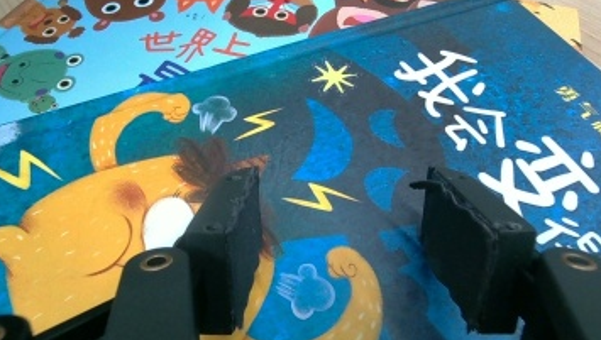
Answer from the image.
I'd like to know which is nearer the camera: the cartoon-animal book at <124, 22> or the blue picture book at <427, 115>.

The blue picture book

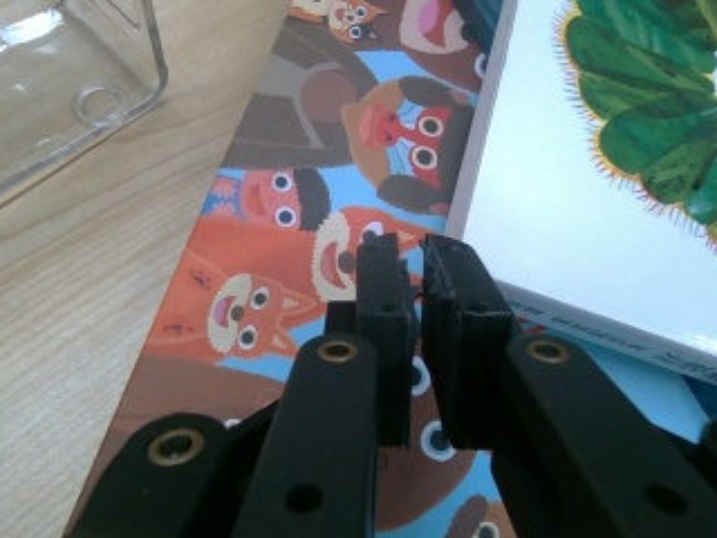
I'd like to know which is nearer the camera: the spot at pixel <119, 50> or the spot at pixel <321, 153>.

The spot at pixel <321, 153>

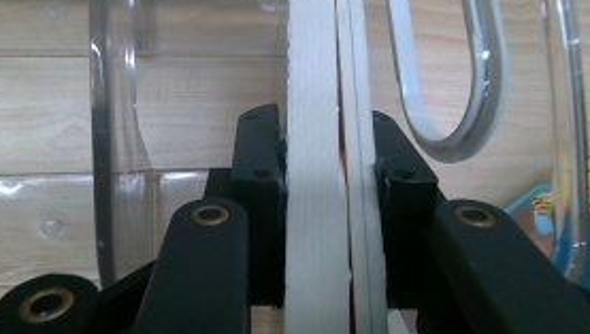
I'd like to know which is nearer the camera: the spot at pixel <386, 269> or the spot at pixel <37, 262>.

The spot at pixel <386, 269>

